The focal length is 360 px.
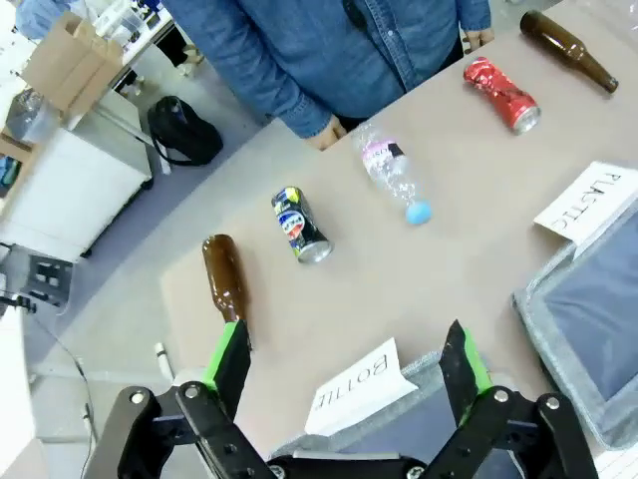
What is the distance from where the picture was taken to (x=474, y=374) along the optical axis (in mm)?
102

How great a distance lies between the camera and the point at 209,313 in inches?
18.92

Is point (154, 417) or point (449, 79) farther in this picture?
point (449, 79)

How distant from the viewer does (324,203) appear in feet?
1.57

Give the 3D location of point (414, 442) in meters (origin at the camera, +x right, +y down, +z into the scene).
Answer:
(0.115, 0.216, 0.351)

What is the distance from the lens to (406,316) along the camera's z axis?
1.308ft

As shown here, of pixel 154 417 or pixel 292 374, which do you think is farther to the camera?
pixel 292 374

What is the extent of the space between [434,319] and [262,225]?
26.1 cm

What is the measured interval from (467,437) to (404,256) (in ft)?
1.17

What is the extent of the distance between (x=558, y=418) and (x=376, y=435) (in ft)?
1.09

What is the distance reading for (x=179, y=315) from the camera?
1.638 feet

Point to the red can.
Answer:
(501,93)

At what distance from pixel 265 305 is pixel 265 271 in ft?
0.15

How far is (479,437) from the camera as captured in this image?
75 mm

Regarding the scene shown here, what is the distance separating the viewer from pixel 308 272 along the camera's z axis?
1.496ft

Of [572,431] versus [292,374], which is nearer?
[572,431]

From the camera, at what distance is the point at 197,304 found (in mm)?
494

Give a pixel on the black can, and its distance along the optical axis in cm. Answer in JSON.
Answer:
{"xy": [301, 225], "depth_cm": 43.9}

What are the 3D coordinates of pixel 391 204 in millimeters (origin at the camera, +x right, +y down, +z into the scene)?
(102, -55, 449)
